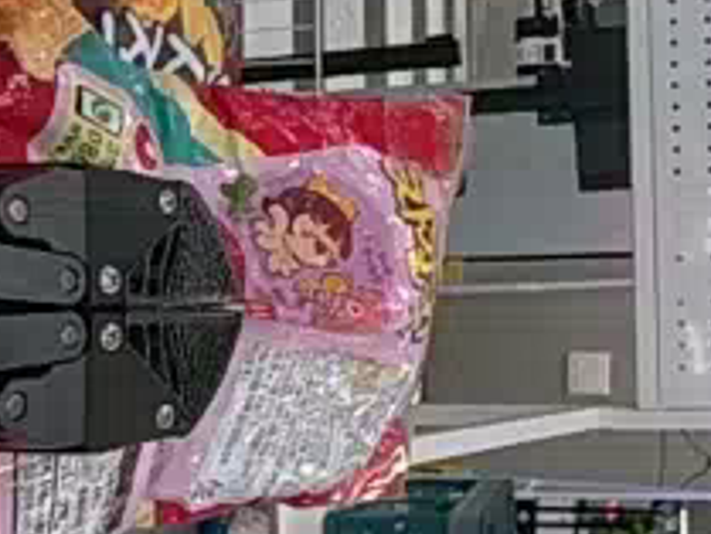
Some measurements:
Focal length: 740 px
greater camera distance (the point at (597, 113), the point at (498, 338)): the point at (498, 338)
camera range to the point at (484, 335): 2.2m
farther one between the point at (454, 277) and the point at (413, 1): the point at (413, 1)
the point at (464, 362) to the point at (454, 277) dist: 0.3m
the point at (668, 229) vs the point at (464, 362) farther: the point at (464, 362)
